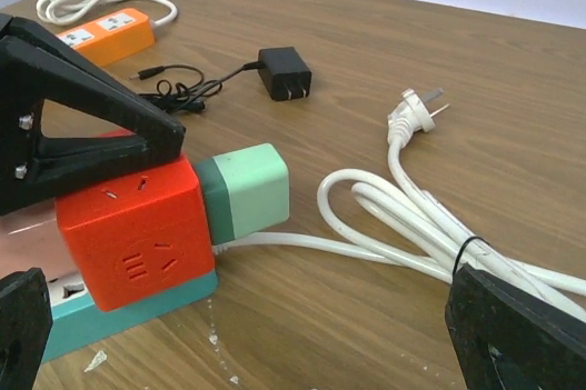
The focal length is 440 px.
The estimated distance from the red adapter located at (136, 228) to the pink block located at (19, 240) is 2.2 inches.
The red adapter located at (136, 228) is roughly 2.2 inches across.
